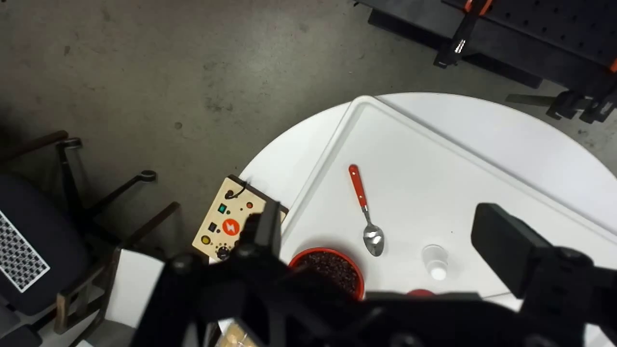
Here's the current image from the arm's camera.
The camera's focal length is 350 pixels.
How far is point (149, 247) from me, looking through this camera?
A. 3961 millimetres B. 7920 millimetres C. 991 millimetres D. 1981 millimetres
D
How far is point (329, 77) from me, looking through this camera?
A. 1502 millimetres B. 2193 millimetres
A
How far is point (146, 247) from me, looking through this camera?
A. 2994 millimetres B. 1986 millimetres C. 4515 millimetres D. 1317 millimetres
B
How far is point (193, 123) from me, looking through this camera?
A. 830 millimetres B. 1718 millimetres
B
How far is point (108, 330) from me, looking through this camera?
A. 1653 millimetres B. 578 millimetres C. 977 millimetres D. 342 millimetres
A
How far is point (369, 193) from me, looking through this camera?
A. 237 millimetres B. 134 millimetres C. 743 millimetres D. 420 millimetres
C
